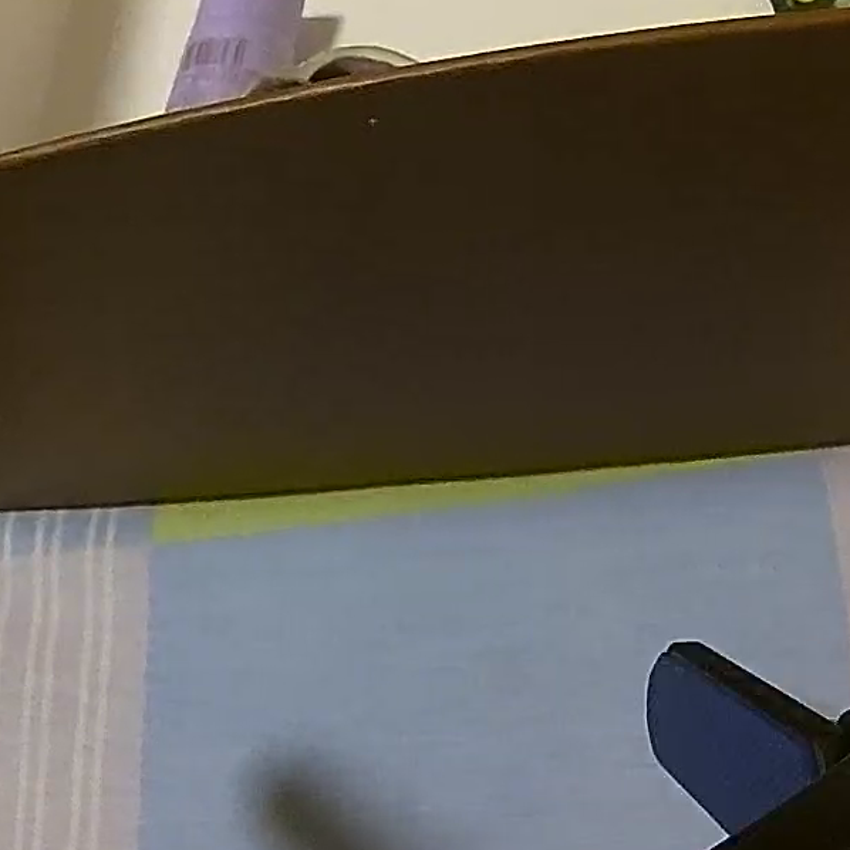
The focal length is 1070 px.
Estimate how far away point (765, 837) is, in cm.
7.0
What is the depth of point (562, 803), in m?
0.187
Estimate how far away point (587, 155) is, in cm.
12.5
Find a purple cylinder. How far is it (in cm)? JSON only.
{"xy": [253, 0], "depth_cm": 27.3}
